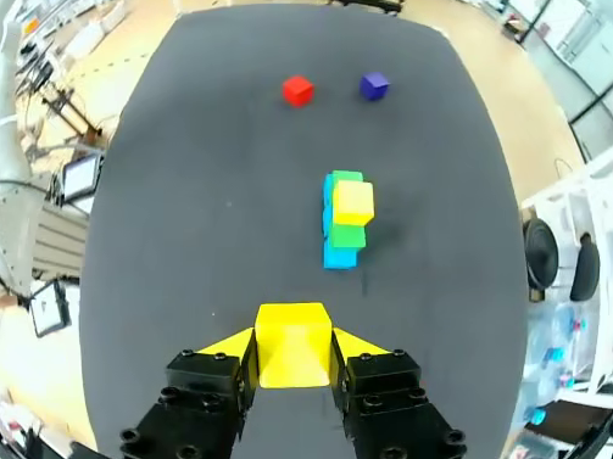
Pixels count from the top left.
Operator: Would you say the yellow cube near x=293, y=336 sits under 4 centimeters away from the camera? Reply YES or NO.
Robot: NO
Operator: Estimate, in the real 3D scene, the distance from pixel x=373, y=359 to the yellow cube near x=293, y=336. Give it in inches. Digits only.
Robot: 1.3
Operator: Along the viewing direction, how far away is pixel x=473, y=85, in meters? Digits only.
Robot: 0.402
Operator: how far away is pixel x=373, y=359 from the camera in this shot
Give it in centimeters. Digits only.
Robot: 7.2
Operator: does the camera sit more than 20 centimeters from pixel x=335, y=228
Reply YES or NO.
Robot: YES
